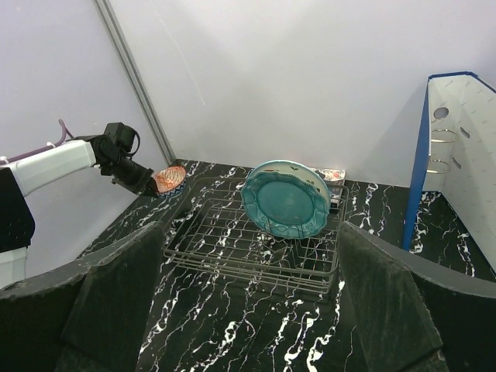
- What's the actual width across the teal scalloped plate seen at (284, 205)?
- 206 mm.
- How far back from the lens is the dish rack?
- 820 mm.
